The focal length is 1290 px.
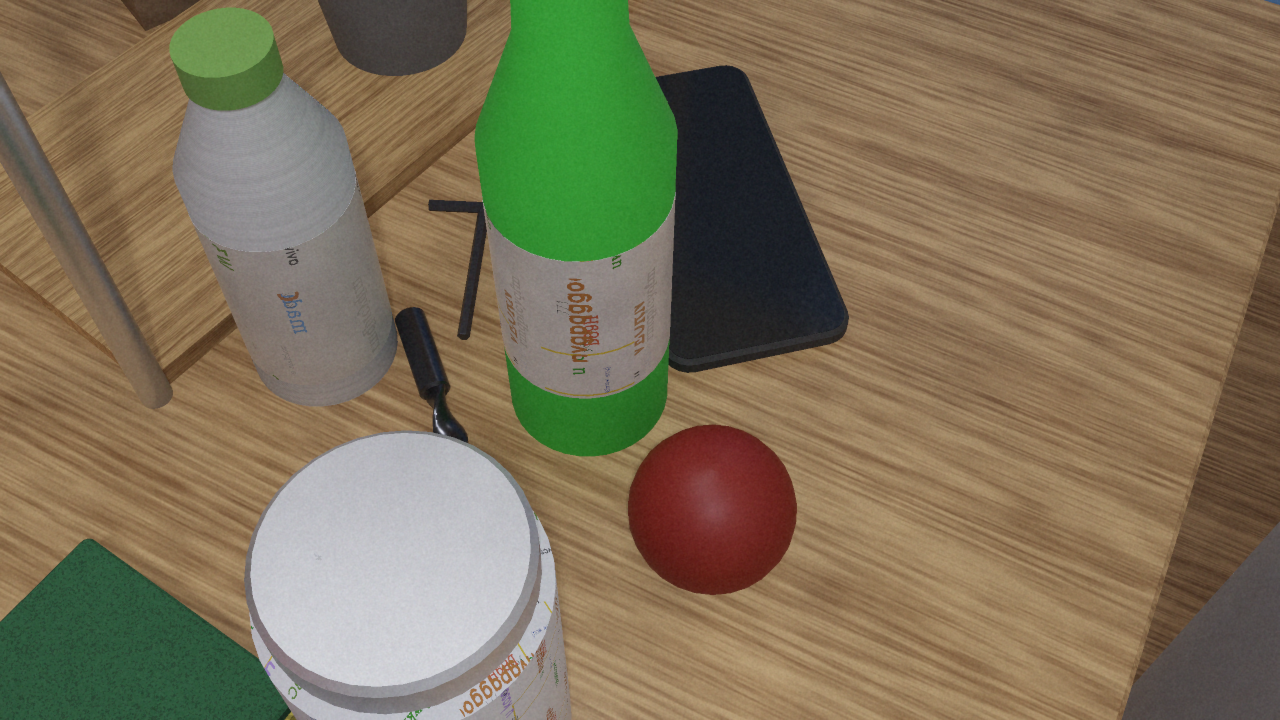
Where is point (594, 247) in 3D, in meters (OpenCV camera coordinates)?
(-0.013, -0.033, 0.377)

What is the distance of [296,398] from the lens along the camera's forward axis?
0.486 meters

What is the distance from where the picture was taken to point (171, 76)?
0.576 m

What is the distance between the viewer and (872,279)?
1.721 ft

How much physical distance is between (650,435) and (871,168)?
0.166m

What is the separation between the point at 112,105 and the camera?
1.854 ft

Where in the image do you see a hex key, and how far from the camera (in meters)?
[474, 257], 0.525 meters

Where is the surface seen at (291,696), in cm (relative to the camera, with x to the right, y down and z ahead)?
(-8.5, 8.2, 31.4)

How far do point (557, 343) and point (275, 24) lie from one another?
0.272m

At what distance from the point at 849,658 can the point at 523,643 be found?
154 mm

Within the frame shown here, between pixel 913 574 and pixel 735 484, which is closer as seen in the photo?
pixel 735 484

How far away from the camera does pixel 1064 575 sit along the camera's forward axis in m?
0.451

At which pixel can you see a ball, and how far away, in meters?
[712, 509], 0.405 meters

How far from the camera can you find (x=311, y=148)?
1.314 feet

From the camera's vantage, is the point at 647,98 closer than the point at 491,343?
Yes

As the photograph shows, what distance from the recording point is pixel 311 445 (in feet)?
1.572

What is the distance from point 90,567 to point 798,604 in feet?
0.763

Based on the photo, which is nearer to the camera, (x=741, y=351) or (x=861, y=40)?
(x=741, y=351)

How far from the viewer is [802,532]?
46.0 cm
